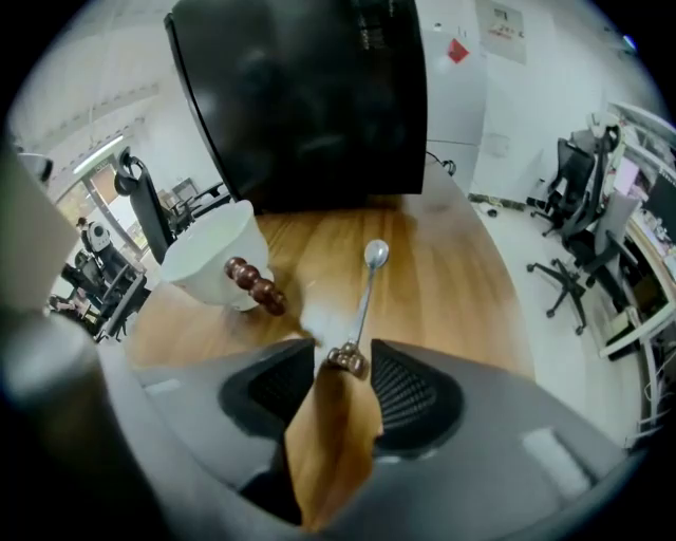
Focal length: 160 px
more distant of the spot at 409,274 / the spot at 415,376 = spot at 409,274
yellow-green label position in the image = yellow-green label not found
depth of the counter at 445,284 (inches) = 5.4
